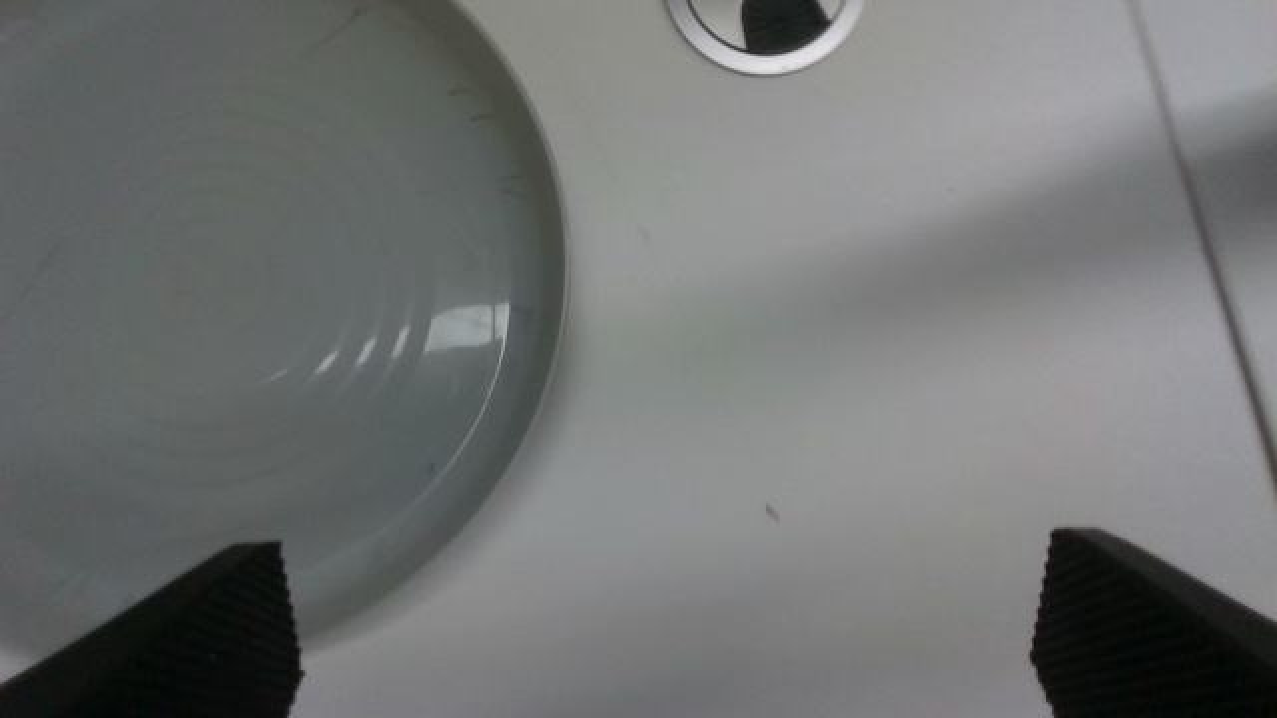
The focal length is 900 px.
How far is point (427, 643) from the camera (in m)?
0.229
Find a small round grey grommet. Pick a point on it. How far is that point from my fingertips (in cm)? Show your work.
Where the fingertips would meet: at (689, 597), depth ≈ 11.9 cm
Small round grey grommet: at (761, 36), depth ≈ 24.6 cm
Ahead = object depth - fingertip depth = 24.6 - 11.9 = 12.7 cm
Right of the fingertips ≈ 2.7 cm
Down from the fingertips ≈ -11.9 cm
Distance = √(ahead² + right² + down²) = √(12.7² + 2.7² + (-11.9)²) = 17.6 cm
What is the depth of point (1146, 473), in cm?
24.2
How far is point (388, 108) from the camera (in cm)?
23.9
